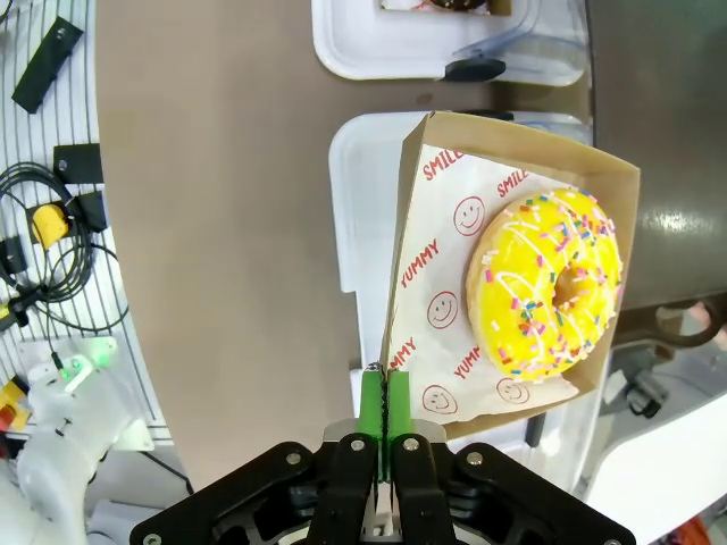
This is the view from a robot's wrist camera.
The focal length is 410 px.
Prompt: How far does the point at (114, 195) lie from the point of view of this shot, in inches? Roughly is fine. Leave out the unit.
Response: 15

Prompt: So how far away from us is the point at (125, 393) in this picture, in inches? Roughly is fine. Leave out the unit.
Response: 24

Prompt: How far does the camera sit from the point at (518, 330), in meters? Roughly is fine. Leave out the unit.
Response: 0.16

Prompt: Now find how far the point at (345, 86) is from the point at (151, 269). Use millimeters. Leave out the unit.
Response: 289

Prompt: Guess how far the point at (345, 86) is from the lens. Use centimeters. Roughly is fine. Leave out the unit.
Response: 39

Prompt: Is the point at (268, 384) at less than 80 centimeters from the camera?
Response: yes

